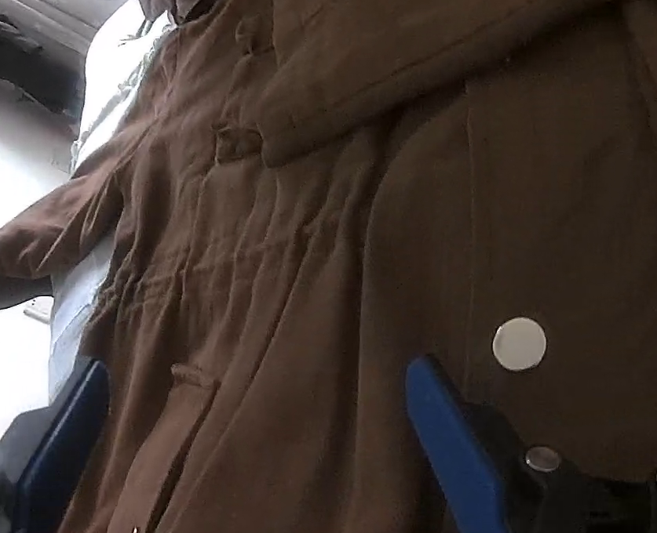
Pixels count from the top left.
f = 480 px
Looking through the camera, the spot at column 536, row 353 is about 11.5 cm away.
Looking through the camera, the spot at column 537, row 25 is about 15.2 cm away.
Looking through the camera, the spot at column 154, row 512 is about 16.9 cm away.
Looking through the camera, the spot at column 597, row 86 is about 12.7 cm away.
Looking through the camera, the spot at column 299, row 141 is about 22.5 cm away.
